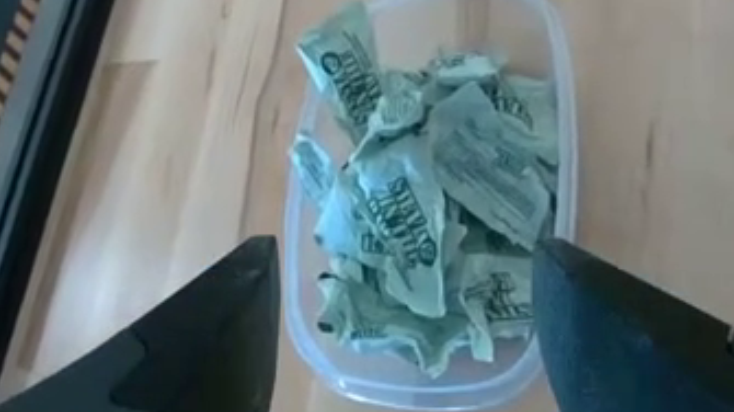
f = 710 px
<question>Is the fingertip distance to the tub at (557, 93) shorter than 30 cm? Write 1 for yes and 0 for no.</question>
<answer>1</answer>
